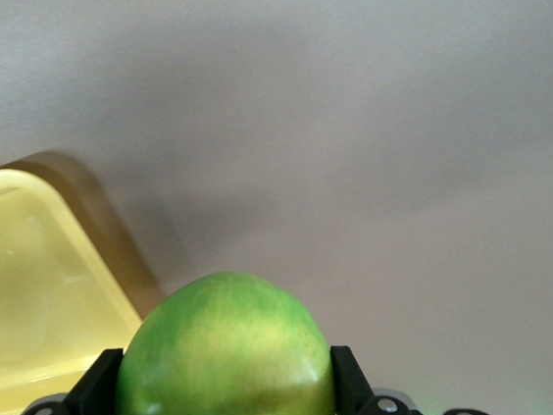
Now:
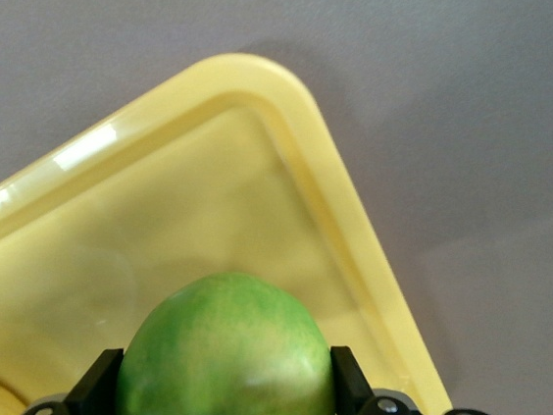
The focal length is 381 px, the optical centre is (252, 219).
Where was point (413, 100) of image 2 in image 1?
[141, 193]
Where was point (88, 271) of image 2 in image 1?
out of view
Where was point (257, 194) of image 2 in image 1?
[53, 230]
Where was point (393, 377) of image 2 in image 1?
hidden
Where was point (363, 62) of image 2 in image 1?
[109, 169]
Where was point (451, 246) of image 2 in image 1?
[175, 273]
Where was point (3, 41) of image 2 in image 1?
out of view
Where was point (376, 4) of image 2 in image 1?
[112, 142]
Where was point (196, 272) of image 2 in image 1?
[21, 266]
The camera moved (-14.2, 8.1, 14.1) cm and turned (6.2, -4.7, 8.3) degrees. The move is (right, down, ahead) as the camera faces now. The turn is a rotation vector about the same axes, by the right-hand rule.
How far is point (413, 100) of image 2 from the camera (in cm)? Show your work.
In image 1: (141, 193)
Lens distortion: small
Without the rotation = (141, 193) rotated by (-6.2, 4.7, -8.3) degrees = (174, 248)
Parallax in x = 174 - 413 = -239 px
Pixels from centre = 174 - 252 = -78 px
Depth = (focal length × move right - pixels from centre × move ahead) / parallax = (381 × (-14.2) - (-78) × 14.1) / (-239) = (-5410.2 - (-1099.8)) / (-239) = -4310.4 / (-239) = 18.0 cm
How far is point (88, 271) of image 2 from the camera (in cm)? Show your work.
In image 1: out of view, so can't triangulate
Depth ≈ 21.8 cm
